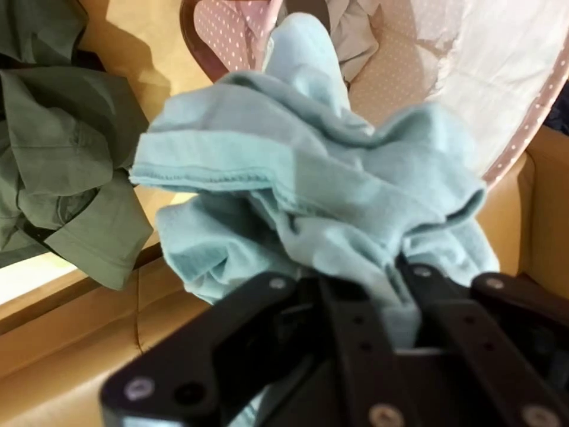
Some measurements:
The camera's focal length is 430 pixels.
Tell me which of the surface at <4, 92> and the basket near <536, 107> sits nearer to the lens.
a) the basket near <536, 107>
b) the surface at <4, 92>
a) the basket near <536, 107>
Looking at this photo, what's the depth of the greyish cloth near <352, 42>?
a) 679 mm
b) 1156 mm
a) 679 mm
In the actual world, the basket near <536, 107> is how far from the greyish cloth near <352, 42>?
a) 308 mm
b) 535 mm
a) 308 mm
